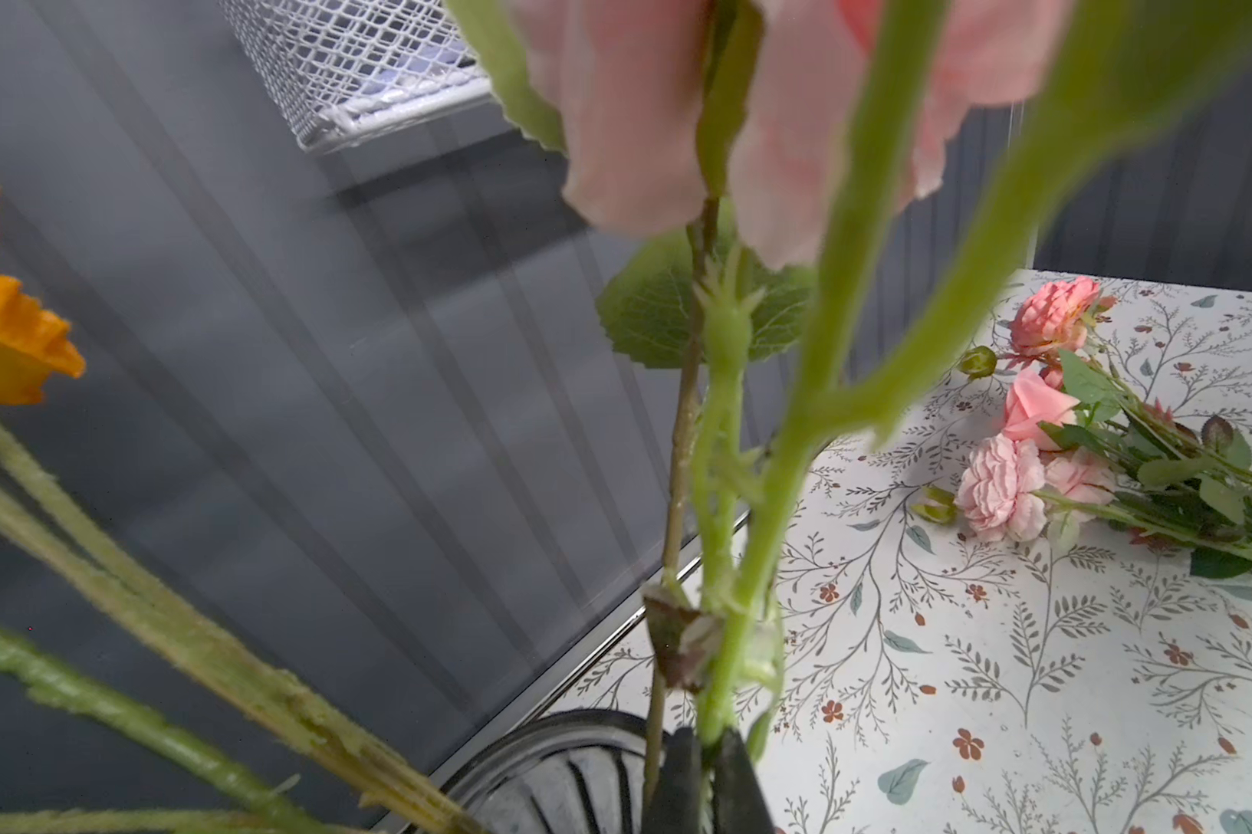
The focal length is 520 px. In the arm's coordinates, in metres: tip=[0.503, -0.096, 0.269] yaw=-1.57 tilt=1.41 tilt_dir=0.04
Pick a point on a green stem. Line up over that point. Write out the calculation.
Green stem: at (98, 701)
Where the gripper would land: (704, 750)
Error right in the image ≈ -0.117 m
Error up in the image ≈ 0.010 m
Image right, in the arm's axes = (cos(yaw), sin(yaw)) = (cos(-1.57), sin(-1.57)) = (0.001, -1.000)
Image up, in the arm's axes = (-sin(yaw), cos(yaw)) = (1.000, 0.001)
Move = error right × image right + error up × image up = -0.117 × (0.001, -1.000) + 0.010 × (1.000, 0.001) = (0.010, 0.117) m
Target = tip + move = (0.503, -0.096) + (0.010, 0.117) = (0.513, 0.021) m
Length of the move = √(0.010² + 0.117²) = 0.117 m
Already lined up (within 0.02 m)? 0.117 ≥ 0.02, so no
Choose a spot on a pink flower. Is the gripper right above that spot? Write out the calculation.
Pink flower: at (997, 503)
Where the gripper would land: (704, 750)
Error right in the image ≈ 0.163 m
Error up in the image ≈ 0.228 m
Image right, in the arm's axes = (cos(yaw), sin(yaw)) = (cos(-1.57), sin(-1.57)) = (0.001, -1.000)
Image up, in the arm's axes = (-sin(yaw), cos(yaw)) = (1.000, 0.001)
Move = error right × image right + error up × image up = 0.163 × (0.001, -1.000) + 0.228 × (1.000, 0.001) = (0.228, -0.163) m
Target = tip + move = (0.503, -0.096) + (0.228, -0.163) = (0.731, -0.259) m
Length of the move = √(0.228² + (-0.163)²) = 0.280 m
Lined up (within 0.02 m)? 0.280 ≥ 0.02, so no
